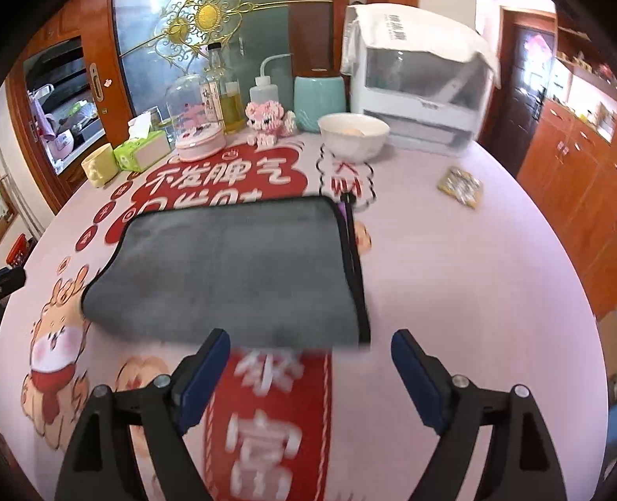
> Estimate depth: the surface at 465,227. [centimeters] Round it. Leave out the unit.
27
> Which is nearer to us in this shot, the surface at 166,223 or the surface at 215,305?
surface at 215,305
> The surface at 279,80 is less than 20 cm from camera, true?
no
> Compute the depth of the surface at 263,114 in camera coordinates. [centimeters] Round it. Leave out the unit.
39
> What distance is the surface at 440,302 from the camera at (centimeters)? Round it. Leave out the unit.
20
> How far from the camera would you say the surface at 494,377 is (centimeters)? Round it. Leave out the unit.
14
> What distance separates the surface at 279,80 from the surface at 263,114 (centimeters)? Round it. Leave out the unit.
18
